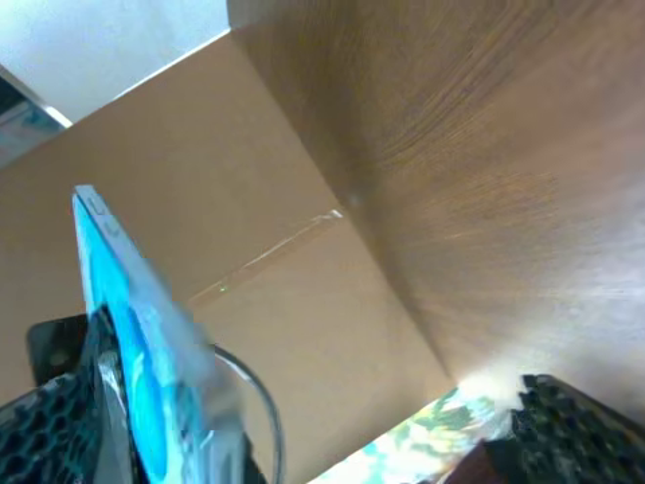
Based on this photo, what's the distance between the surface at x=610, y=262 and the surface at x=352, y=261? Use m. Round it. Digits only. 0.55
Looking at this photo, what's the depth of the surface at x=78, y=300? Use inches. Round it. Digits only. 31
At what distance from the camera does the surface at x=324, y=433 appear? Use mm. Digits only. 797
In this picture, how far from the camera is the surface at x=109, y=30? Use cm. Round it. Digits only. 66
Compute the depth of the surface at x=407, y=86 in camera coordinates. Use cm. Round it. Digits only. 41
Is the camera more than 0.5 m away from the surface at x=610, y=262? no
